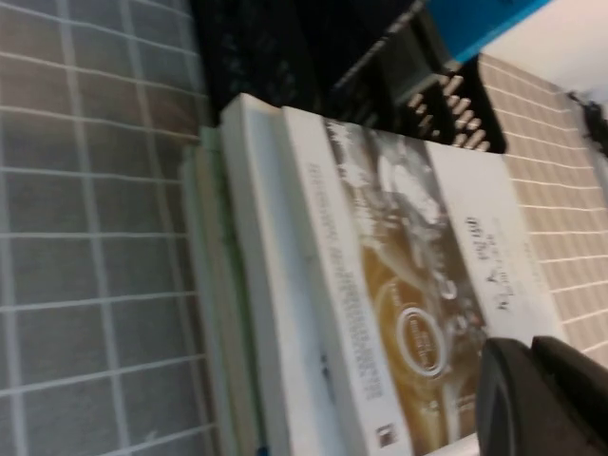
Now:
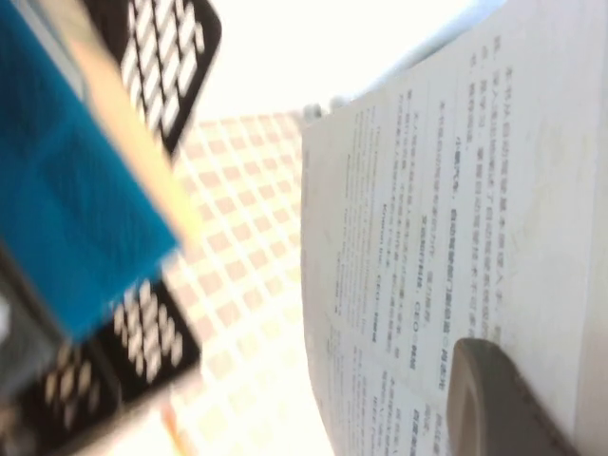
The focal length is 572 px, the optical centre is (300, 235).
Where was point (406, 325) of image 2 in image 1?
out of view
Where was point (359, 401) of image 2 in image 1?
out of view
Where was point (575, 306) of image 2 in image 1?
out of view
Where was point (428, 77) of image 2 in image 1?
out of view
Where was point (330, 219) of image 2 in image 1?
out of view
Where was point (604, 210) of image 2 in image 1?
out of view
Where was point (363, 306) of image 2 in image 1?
out of view
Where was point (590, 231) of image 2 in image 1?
out of view
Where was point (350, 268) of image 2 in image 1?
out of view
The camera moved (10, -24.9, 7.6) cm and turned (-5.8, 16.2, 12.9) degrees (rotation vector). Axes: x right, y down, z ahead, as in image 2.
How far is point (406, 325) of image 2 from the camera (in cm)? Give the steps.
In image 1: out of view, so can't triangulate
Depth: about 14.3 cm
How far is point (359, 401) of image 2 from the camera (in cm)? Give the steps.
In image 1: out of view, so can't triangulate
Depth: about 16.7 cm
